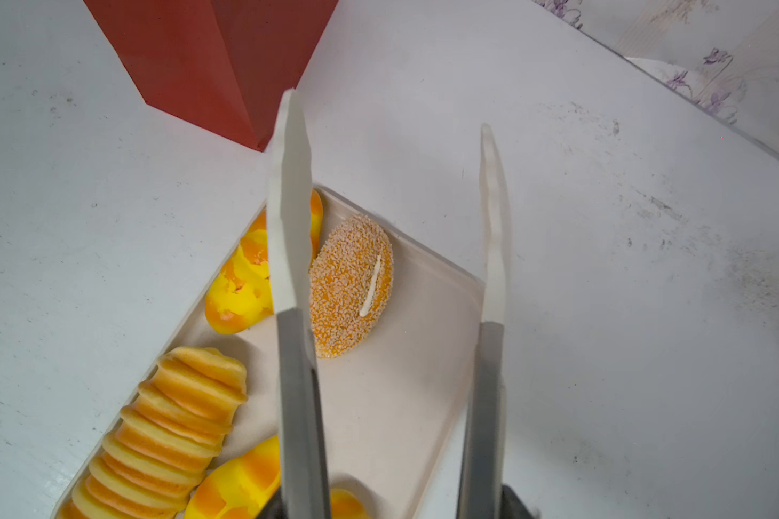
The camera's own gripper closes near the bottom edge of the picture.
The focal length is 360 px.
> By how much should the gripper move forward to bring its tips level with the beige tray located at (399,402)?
16.8 cm
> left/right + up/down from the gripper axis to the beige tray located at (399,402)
0.9 cm right, 11.6 cm down
